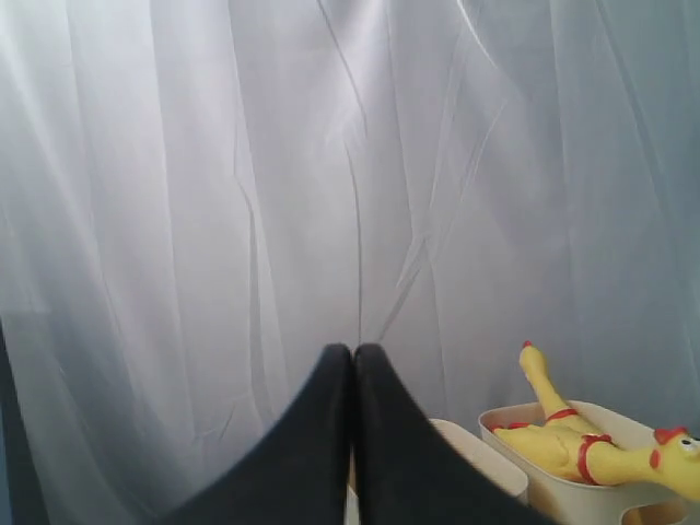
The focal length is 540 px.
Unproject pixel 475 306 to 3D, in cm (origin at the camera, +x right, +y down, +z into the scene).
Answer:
(20.8, 11.4, 88.6)

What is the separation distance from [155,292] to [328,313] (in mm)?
264

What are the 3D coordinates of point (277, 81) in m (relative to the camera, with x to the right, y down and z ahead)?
(-0.108, -0.237, 0.821)

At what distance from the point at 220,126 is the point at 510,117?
460 millimetres

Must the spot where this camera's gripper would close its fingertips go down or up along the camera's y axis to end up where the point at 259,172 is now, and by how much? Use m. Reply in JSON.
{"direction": "up", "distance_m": 0.132}

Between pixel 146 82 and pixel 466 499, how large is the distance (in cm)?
83.6

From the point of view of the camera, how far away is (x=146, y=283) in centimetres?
81.4

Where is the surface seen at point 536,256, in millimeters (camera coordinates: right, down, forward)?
(312, 32, 898)

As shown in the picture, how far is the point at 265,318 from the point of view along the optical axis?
836 mm

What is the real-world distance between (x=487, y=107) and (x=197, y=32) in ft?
1.513

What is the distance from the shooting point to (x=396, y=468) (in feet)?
0.233

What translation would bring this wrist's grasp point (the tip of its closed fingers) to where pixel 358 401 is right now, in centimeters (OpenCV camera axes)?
(0.0, -0.3, -2.5)

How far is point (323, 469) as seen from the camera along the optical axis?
2.76 inches

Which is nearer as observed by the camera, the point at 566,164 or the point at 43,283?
the point at 43,283

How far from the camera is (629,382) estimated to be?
0.931 metres

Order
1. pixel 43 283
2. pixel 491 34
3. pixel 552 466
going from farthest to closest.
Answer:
pixel 491 34 > pixel 43 283 > pixel 552 466

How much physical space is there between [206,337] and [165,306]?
3.01 inches

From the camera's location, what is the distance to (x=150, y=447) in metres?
0.844

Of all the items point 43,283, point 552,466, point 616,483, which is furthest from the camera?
point 43,283

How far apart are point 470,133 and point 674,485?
570 millimetres

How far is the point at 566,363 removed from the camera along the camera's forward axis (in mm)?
913

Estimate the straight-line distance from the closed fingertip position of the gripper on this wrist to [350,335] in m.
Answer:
0.746

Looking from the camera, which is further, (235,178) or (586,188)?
(586,188)

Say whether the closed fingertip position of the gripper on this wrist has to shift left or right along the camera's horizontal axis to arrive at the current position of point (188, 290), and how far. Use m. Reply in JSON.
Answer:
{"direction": "left", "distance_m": 0.245}

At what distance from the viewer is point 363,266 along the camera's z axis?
0.854 metres

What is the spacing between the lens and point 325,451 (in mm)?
75

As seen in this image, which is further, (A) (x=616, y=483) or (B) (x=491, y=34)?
(B) (x=491, y=34)
